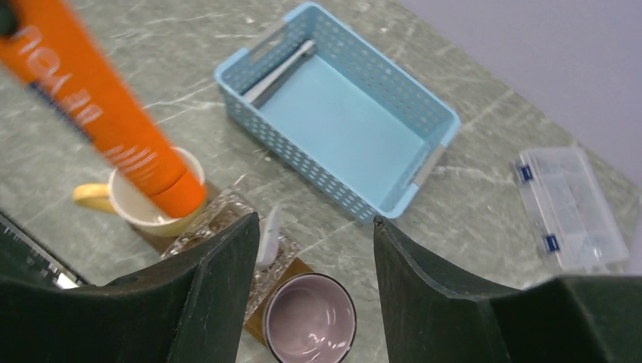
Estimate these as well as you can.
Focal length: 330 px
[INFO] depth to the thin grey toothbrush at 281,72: 52 centimetres
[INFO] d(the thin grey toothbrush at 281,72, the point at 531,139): 49 centimetres
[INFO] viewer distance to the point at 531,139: 62 centimetres
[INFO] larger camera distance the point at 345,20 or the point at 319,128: The point at 345,20
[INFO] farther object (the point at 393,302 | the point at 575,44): The point at 575,44
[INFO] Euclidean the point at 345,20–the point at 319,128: 24 centimetres
